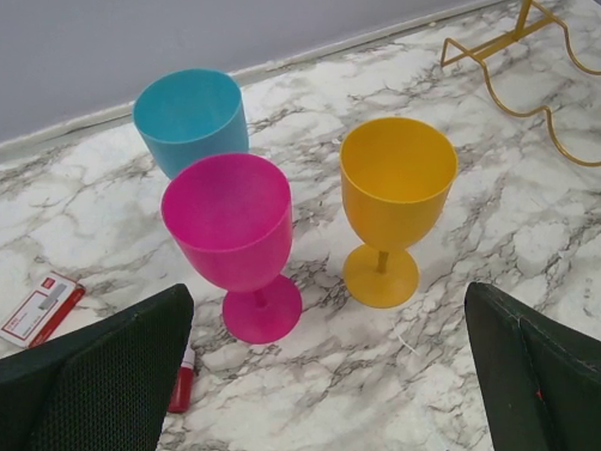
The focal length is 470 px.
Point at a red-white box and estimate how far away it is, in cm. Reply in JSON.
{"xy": [55, 294], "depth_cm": 43.0}
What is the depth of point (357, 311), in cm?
44.3
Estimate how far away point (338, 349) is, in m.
0.422
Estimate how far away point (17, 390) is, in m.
0.071
